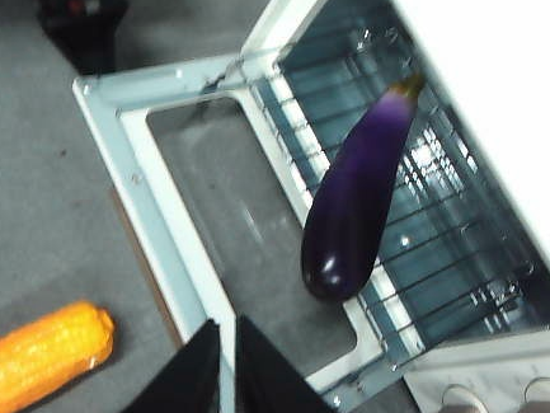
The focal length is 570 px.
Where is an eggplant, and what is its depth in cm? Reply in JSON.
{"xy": [357, 193], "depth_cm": 38.1}
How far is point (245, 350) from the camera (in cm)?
10.2
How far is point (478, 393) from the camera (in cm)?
37.7
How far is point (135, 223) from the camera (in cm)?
35.3
